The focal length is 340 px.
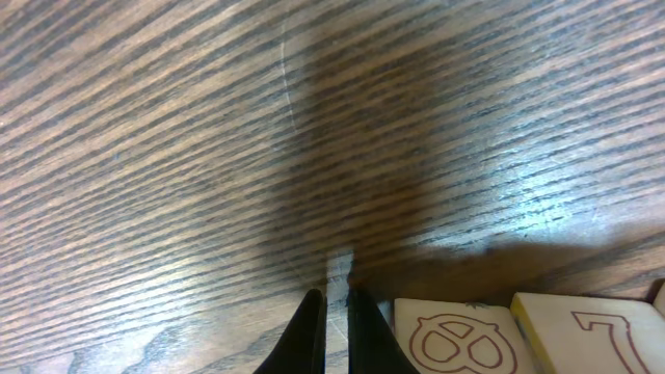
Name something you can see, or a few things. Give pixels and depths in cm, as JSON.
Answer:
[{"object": "pretzel-marked block", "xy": [455, 338], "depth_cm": 7.9}]

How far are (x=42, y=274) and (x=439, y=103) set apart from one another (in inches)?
5.32

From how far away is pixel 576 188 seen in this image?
7.3 cm

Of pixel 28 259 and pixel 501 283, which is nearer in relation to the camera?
pixel 501 283

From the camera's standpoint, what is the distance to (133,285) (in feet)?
0.352

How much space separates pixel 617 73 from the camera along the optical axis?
0.063m

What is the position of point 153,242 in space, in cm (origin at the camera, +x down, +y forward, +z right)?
(1.6, 9.8, -5.3)

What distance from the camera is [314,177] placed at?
8.1cm

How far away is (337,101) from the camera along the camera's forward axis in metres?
0.073

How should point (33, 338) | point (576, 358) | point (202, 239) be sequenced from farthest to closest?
1. point (33, 338)
2. point (202, 239)
3. point (576, 358)

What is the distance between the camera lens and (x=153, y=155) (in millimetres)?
86

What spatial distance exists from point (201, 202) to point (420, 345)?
0.213 ft

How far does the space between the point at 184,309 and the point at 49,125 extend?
0.065 meters

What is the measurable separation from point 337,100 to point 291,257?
0.045 metres

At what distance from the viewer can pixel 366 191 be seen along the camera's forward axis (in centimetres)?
8.1

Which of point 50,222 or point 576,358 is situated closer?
point 576,358

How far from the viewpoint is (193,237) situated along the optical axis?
0.095 m

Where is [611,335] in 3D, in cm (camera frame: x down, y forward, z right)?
(3.3, 7.4, 6.2)
